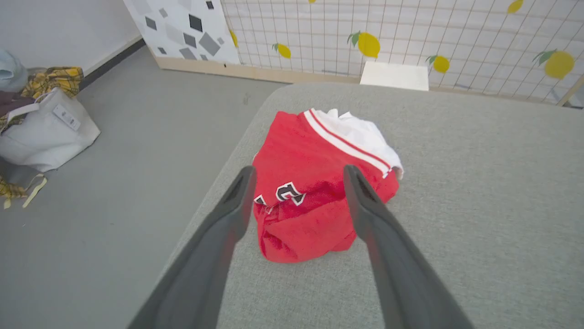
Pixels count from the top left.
> Estimate how far from the lens the white bag @ <45, 132> is.
[A] 798 cm
[B] 373 cm
[C] 81 cm
[D] 174 cm
[C] 81 cm
> Work out how far the point at <155, 312> is from the camera's viewpoint.
[A] 5 cm
[B] 3 cm
[A] 5 cm
> Given the point at <524, 78> and the point at <127, 107>, return the one closer to the camera.
[A] the point at <524, 78>
[B] the point at <127, 107>
[A] the point at <524, 78>
> I want to know how far the point at <531, 104> is from the camera.
[A] 33 cm
[B] 67 cm
[A] 33 cm
> Which of the point at <101, 204> or the point at <95, 49> is the shorter distance from the camera?
[A] the point at <95, 49>
[B] the point at <101, 204>
[B] the point at <101, 204>
> How far apart are the white bag @ <45, 132> and the point at <127, 107> in real space, point to point?
[A] 19 cm
[B] 36 cm
[C] 10 cm
[B] 36 cm
> How much distance separates the camera from the point at <222, 147>?
[A] 135 cm
[B] 210 cm
[C] 87 cm
[D] 325 cm
[C] 87 cm
